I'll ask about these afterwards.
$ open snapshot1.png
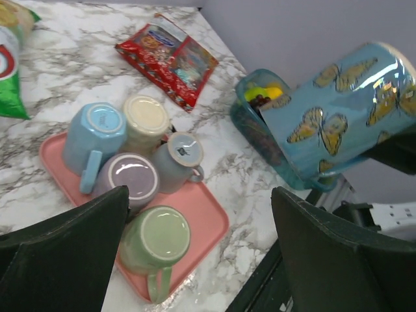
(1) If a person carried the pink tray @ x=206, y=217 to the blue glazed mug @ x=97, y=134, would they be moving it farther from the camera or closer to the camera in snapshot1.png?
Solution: Closer
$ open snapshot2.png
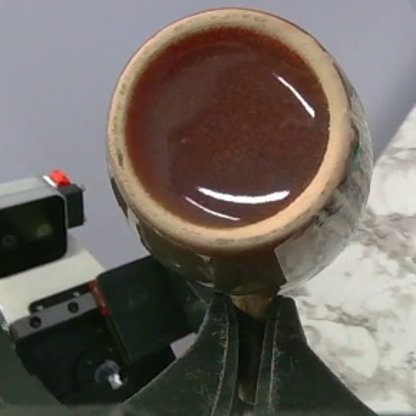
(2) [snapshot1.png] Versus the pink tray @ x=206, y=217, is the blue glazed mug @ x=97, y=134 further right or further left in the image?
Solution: Left
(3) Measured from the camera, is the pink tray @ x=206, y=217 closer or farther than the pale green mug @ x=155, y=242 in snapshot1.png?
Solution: Farther
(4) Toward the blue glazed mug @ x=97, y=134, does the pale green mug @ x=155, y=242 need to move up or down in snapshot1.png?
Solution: Up
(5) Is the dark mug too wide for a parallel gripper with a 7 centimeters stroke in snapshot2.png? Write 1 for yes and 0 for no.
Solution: 0
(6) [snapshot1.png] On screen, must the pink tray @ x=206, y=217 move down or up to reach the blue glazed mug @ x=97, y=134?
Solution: Up
